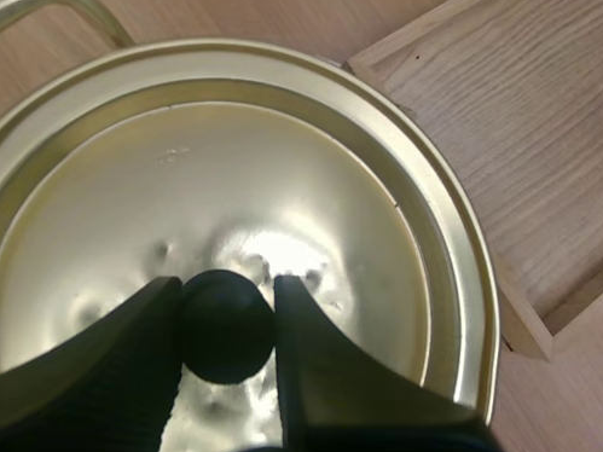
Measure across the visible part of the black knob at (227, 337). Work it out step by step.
Real size ≈ 2.8 cm
Opposite edges: (227, 271), (227, 384)
Apparent size = 384 - 271 = 113 px
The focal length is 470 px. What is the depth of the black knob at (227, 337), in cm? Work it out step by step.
Depth = focal length × real size / apparent size = 470 × 2.8 / 113 = 11.6 cm
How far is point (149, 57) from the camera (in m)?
0.14
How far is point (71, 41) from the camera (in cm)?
21.6
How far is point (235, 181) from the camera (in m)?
0.15
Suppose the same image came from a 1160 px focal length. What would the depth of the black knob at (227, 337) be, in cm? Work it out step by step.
Depth = focal length × real size / apparent size = 1160 × 2.8 / 113 = 28.7 cm
